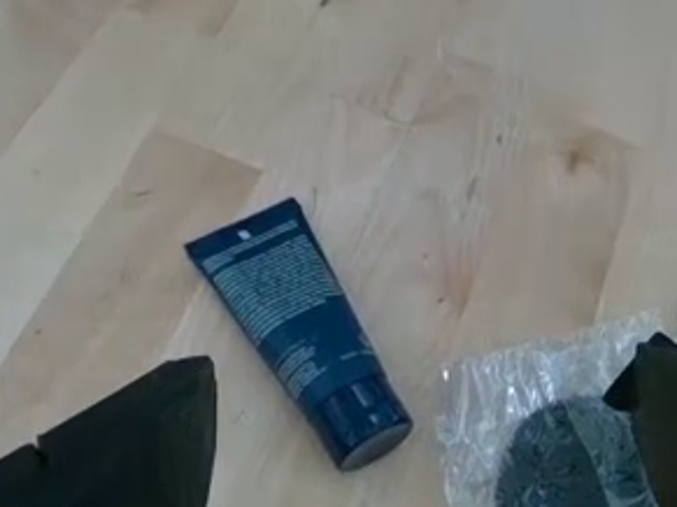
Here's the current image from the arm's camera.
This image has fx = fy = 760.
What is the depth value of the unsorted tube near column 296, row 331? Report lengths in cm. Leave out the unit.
25.1
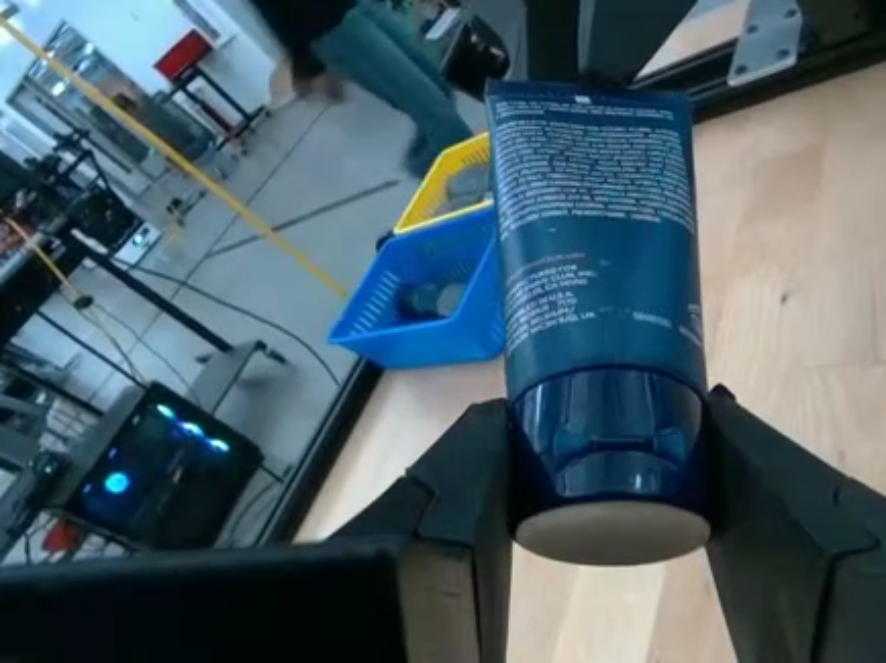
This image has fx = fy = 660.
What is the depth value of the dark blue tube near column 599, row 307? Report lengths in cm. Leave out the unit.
9.4
